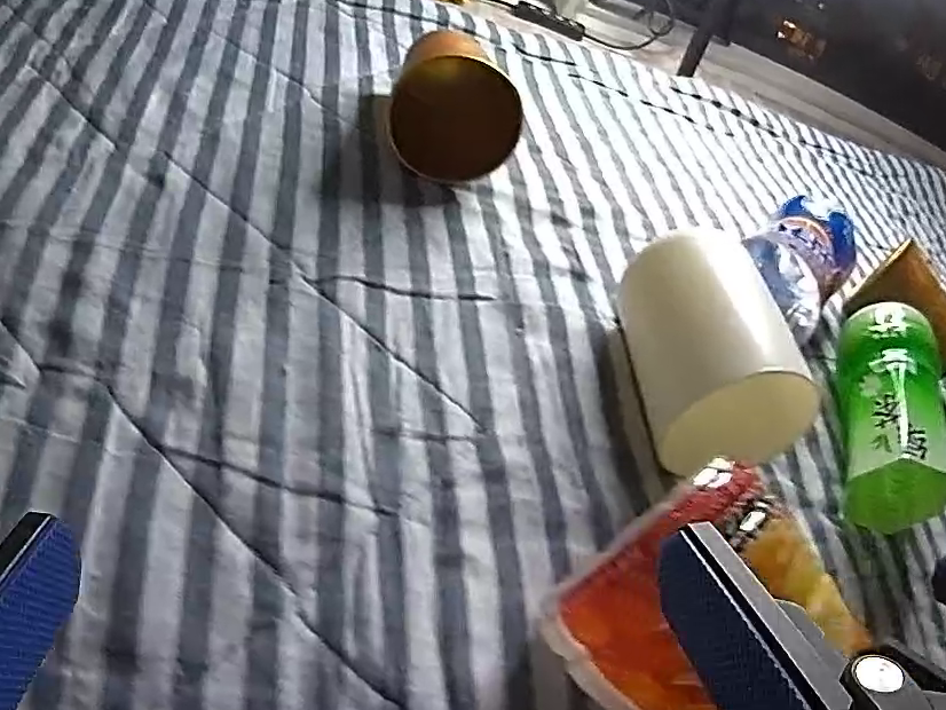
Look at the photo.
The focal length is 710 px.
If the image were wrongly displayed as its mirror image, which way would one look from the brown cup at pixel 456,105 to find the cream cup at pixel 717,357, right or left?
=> left
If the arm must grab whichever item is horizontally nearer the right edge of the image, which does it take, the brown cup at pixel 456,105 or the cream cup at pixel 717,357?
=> the cream cup
